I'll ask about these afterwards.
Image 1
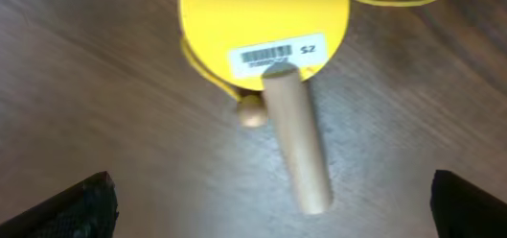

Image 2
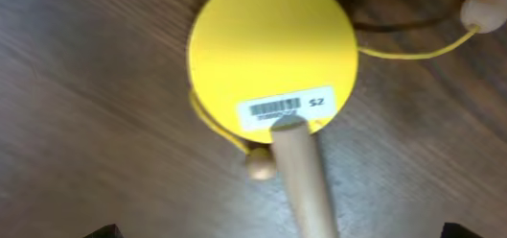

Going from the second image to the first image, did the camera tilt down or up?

down

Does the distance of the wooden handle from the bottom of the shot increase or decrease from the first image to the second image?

decrease

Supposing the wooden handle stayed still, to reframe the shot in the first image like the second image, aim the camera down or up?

up

